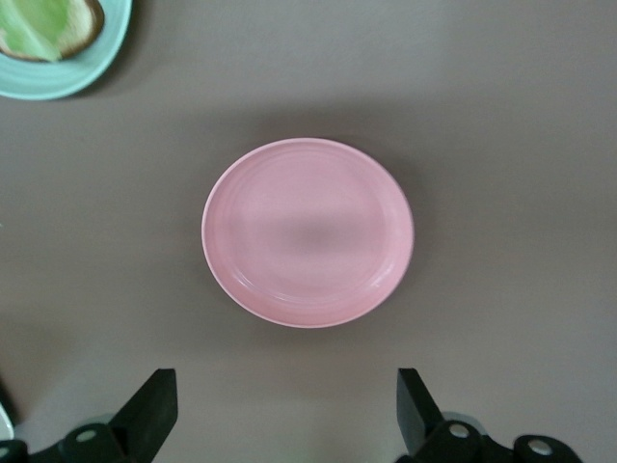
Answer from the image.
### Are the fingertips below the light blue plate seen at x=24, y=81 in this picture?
Yes

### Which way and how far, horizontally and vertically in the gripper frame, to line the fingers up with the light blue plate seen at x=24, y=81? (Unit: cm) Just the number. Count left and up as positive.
(22.9, 17.7)

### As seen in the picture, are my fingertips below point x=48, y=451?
No

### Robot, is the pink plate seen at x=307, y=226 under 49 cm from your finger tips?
Yes

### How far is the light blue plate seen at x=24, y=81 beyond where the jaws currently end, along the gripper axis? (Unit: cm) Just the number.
16.1

